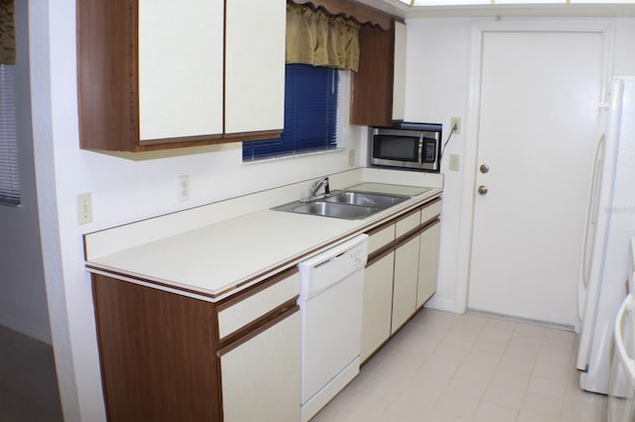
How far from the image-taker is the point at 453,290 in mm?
4179

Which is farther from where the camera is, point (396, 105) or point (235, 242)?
point (396, 105)

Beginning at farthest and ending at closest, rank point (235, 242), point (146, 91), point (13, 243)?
1. point (13, 243)
2. point (235, 242)
3. point (146, 91)

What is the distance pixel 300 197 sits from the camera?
11.3ft

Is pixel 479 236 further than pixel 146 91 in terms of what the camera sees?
Yes

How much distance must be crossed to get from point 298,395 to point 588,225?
198cm

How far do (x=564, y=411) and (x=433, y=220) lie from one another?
4.95 feet

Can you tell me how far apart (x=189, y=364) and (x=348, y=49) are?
246cm

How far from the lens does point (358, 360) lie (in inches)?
115

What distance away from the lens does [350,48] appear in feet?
12.2

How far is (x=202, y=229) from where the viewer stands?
2634 mm

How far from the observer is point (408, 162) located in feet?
13.6

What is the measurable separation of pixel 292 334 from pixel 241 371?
1.08ft

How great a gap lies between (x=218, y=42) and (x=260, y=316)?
3.44 feet

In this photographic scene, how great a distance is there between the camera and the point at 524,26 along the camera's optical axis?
3.73 m

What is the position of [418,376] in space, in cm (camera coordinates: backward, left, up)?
(-318, -56, -92)

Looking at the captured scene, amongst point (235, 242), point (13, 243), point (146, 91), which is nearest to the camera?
point (146, 91)

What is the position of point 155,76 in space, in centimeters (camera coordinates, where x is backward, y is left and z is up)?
(-194, 55, 46)

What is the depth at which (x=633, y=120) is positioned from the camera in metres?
2.77

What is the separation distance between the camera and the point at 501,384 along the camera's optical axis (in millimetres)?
3121

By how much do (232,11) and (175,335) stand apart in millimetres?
1249

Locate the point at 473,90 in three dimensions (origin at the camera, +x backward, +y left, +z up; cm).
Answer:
(-389, -106, 82)

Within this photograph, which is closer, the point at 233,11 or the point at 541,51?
the point at 233,11
